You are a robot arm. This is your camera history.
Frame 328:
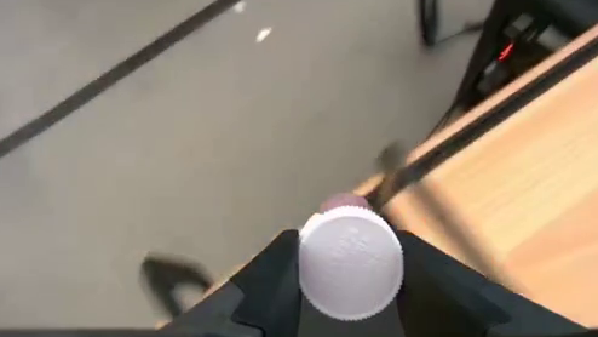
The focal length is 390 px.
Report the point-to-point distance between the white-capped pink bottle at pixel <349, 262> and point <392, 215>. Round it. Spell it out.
twenty-six centimetres
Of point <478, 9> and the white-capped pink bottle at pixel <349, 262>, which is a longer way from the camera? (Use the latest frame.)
point <478, 9>
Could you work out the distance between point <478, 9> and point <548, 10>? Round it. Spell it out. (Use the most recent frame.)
seventy-two centimetres
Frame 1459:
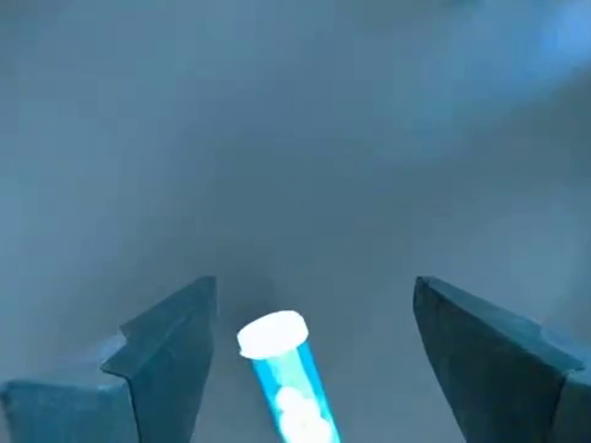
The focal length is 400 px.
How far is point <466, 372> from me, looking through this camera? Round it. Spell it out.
eight centimetres
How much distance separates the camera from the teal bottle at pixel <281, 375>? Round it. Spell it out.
fifteen centimetres
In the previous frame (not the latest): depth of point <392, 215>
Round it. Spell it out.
thirty-four centimetres
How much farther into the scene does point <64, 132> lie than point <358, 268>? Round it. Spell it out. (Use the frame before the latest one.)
one hundred forty-six centimetres
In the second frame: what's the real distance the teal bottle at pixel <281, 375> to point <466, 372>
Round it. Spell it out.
eight centimetres
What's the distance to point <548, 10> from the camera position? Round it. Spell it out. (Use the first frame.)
seventy-five centimetres
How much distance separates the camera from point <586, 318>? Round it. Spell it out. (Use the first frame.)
twenty-nine centimetres
